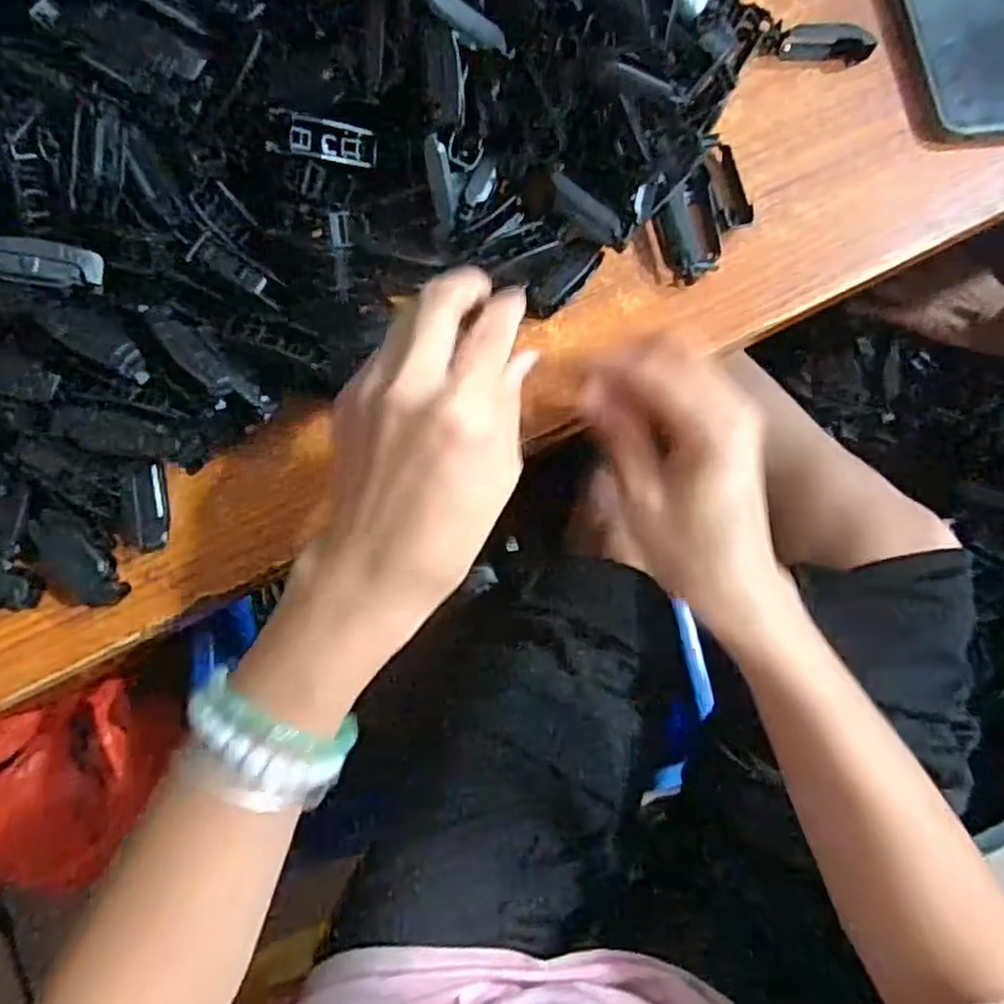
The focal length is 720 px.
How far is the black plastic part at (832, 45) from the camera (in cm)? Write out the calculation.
Opposite edges: (779, 39), (876, 48)
Actual size ≈ 5.4 cm
Apparent size = √((876 - 779)² + (48 - 39)²) = 97 px
Distance from the camera = focal length · actual size / apparent size = 720 · 5.4 / 97 = 40.1 cm
